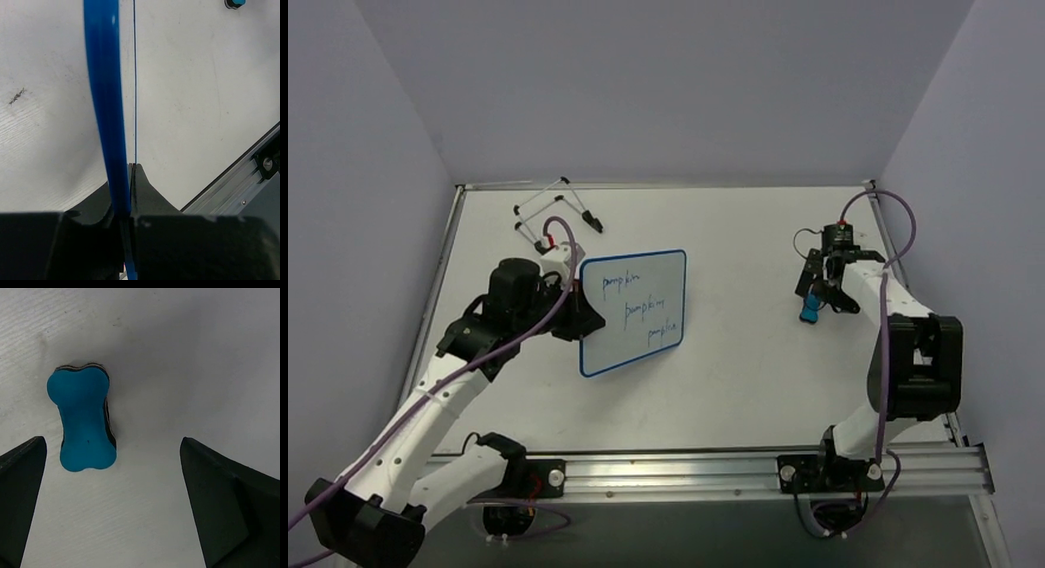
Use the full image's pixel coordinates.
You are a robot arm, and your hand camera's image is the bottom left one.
Tell me which way, left or right, the TCP should go for the eraser @ 83,419. Tell me briefly. -> The eraser @ 83,419 is positioned to the gripper's left.
How far in front of the tool tip does the eraser @ 83,419 sit along the gripper's axis, ignoring sideways offset (centimetres)? Use a full sentence. -> For the fingertips to be even with the eraser @ 83,419, the arm must advance 2.0 centimetres.
